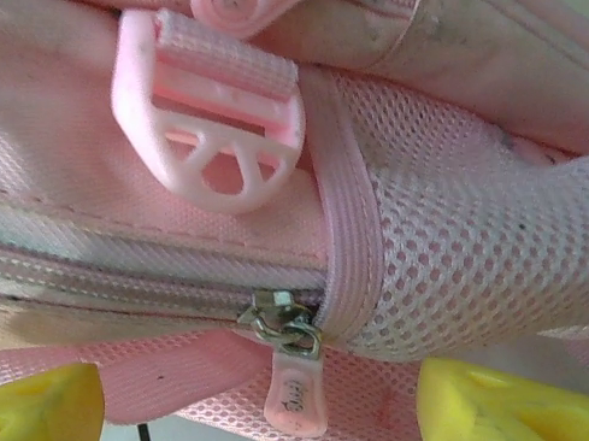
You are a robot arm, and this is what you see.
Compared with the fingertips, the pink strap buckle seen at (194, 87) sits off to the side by 11 mm to the left.
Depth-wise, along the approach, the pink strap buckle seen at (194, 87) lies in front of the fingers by 13 mm.
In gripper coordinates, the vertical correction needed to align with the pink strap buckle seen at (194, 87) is 55 mm up.
